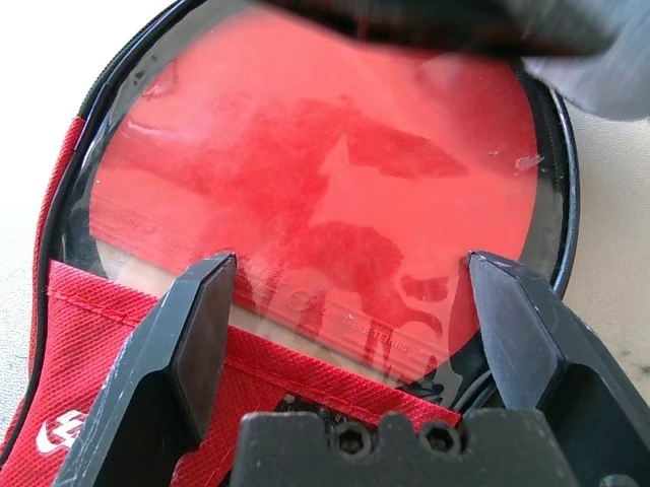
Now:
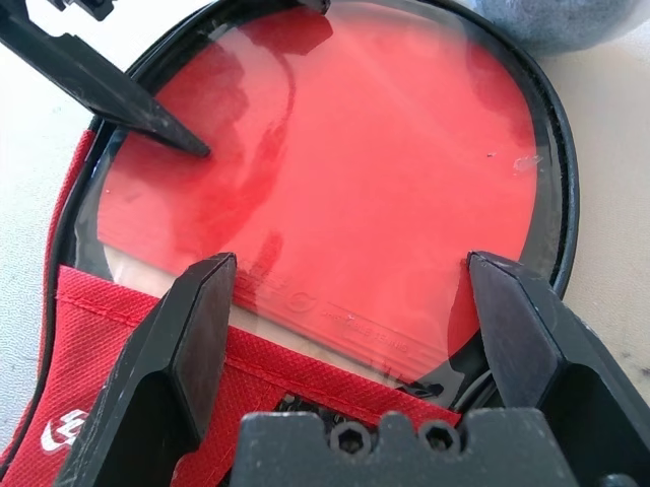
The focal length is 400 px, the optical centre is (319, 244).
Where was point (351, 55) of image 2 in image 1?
[352, 51]
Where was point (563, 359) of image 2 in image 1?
on the gripper
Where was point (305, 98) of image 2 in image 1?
[305, 95]
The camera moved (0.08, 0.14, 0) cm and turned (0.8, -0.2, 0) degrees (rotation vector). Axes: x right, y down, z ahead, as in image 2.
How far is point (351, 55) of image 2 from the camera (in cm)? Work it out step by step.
Same point in image 1: (352, 51)
Lens distortion: small
With the camera's turn undone = (352, 51) rotated by (-0.8, 0.2, 0) degrees = (353, 58)
Shift in y = 58 − 55 = 3 px, too small to triangulate
Estimated depth ≈ 17.0 cm
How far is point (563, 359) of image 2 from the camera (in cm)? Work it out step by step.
Same point in image 1: it moves with the camera, so can't triangulate
Estimated depth ≈ 7.7 cm
